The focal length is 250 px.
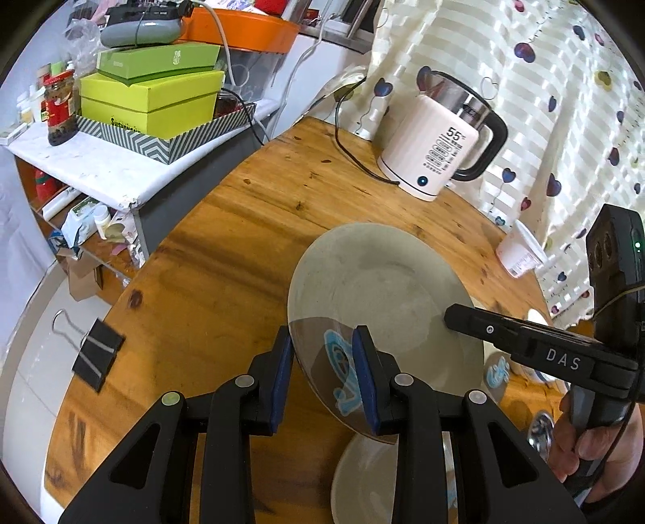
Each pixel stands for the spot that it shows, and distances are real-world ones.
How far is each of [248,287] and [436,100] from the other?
0.419 m

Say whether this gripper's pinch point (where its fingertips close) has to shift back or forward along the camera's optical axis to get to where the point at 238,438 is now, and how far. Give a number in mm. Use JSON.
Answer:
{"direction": "back", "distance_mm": 78}

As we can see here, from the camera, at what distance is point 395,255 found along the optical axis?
0.180m

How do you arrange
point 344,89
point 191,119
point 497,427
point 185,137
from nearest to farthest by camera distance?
1. point 497,427
2. point 185,137
3. point 191,119
4. point 344,89

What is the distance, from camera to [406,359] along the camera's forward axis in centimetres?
14.3

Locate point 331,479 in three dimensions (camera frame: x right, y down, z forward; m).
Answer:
(0.008, 0.151, 0.131)

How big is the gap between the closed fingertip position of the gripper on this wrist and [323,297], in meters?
0.021

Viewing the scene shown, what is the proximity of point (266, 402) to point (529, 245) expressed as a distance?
53.2 cm

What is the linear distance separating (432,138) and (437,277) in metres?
0.299

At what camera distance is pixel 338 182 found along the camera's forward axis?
0.355 meters

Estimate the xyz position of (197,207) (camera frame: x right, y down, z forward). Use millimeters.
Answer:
(-129, -65, 231)

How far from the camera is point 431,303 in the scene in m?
0.173

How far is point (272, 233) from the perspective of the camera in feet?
0.809

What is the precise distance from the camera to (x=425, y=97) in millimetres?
328

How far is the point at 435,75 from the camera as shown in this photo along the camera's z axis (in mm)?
295

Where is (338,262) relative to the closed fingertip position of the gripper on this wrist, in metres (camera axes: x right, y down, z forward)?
(0.011, -0.039, 0.024)

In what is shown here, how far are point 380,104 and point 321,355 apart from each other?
21.68 inches

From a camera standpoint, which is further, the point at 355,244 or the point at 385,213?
the point at 385,213

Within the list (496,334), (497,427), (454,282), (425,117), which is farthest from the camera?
(425,117)

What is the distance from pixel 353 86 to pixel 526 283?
1.966 ft

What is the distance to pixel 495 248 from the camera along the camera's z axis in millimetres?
477

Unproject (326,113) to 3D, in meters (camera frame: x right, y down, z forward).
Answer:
(0.015, -0.384, 0.519)

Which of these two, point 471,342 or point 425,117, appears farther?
point 425,117

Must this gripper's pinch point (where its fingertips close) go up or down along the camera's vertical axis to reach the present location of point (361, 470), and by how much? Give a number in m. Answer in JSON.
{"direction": "down", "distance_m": 0.109}

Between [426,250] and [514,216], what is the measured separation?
66.8cm

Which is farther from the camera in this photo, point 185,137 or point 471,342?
point 185,137

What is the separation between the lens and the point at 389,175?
43.2 cm
